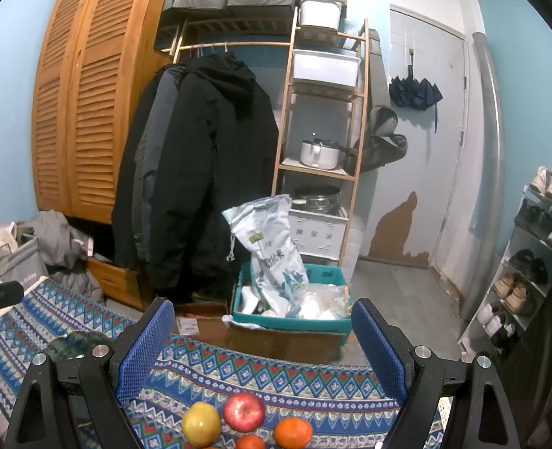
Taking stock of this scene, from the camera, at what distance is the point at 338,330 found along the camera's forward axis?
624mm

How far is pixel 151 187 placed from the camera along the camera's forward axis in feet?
2.110

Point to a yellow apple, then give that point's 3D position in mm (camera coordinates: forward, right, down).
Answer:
(200, 422), at (258, -107, 291)

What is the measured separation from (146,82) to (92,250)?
79.2cm

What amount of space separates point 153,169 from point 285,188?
612mm

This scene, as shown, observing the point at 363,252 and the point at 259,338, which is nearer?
the point at 259,338

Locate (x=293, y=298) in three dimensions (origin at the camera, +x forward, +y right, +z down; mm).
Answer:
(678, 52, 213)

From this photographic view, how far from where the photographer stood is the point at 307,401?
365 millimetres

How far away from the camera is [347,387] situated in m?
0.388

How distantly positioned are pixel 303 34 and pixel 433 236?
1642mm

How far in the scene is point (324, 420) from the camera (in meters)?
0.330

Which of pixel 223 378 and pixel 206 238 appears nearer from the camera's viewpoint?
pixel 223 378

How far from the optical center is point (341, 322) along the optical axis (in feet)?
2.011

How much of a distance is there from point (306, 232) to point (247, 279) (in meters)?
0.264

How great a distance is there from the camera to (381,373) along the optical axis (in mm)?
73

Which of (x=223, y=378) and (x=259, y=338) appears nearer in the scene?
(x=223, y=378)

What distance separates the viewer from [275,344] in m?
0.638

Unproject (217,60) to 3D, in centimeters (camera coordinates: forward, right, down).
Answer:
(63.3, -17.9, -52.8)
